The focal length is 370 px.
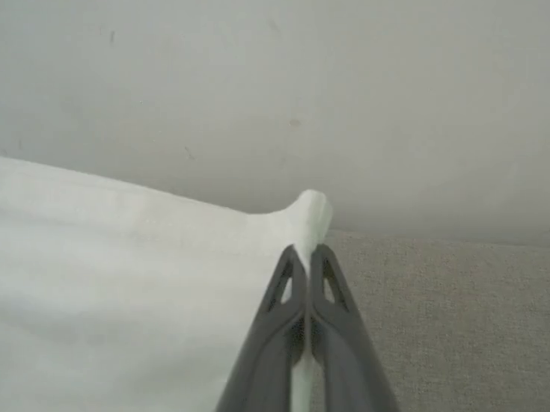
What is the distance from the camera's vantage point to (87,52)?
0.330 m

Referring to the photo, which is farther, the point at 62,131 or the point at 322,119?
the point at 62,131

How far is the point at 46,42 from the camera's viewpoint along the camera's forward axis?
331 millimetres

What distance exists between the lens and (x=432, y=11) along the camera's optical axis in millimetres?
238

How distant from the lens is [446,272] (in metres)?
0.276

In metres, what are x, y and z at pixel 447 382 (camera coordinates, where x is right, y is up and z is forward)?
(0.105, -0.108, 0.216)

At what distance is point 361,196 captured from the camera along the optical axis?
15.44 inches

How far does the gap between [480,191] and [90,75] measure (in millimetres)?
386

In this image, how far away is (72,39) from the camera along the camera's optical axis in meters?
0.323

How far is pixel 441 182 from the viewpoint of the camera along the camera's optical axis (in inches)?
13.85

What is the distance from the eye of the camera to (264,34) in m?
0.279

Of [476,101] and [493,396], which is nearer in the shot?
[493,396]

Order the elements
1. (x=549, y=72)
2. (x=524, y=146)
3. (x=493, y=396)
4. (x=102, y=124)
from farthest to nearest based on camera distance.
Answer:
(x=102, y=124), (x=524, y=146), (x=549, y=72), (x=493, y=396)

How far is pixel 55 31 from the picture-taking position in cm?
32.0

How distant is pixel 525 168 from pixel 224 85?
0.920 feet

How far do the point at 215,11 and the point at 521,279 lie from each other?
1.009 feet

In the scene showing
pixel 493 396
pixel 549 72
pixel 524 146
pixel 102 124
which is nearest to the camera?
pixel 493 396

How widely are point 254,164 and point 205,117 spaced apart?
70 millimetres

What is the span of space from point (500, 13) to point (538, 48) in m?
0.039

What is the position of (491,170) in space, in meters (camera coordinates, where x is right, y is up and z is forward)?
(0.201, 0.033, 0.326)

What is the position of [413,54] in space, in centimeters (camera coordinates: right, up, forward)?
(10.2, 11.3, 26.3)

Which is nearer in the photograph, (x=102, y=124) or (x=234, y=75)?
(x=234, y=75)

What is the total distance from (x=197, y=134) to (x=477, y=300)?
0.956 ft
